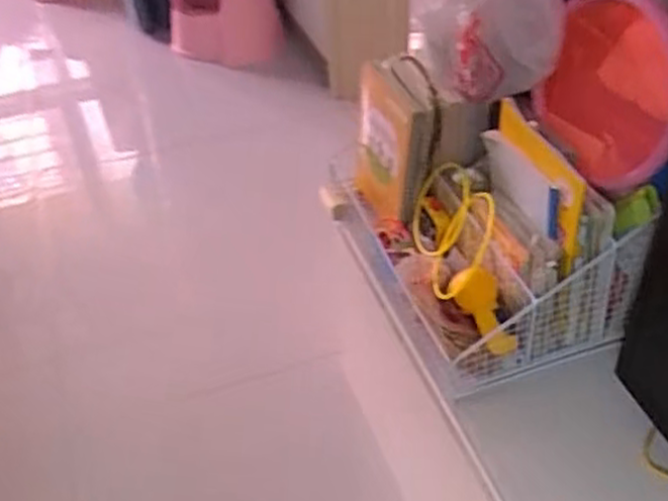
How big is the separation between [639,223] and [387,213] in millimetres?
376

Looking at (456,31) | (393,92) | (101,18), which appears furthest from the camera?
(101,18)

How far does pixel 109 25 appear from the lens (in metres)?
2.386

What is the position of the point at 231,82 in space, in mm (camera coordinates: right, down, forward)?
(-280, -464, 2171)

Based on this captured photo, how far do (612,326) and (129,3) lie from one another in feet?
5.956

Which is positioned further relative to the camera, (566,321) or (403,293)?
(403,293)

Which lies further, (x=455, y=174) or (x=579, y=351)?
(x=455, y=174)

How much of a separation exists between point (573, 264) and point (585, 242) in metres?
0.027

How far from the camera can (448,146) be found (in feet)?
3.257

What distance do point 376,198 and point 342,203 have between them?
0.168 feet

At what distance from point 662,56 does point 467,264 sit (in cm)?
31.5

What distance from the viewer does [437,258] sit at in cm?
98.2

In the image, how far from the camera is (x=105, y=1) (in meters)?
2.352

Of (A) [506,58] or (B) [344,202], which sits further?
(B) [344,202]

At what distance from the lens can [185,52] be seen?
2.173 metres

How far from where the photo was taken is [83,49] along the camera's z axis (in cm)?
265.4

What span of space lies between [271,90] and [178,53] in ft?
0.947

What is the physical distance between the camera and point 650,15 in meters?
0.799

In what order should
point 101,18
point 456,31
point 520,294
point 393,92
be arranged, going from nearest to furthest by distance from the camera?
point 520,294
point 456,31
point 393,92
point 101,18

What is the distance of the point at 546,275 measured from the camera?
2.656 ft

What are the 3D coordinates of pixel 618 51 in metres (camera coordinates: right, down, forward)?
(0.316, -0.221, 0.846)

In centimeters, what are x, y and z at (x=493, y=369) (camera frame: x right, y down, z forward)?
(17.9, 13.3, 86.7)

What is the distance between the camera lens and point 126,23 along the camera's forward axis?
234.3 cm
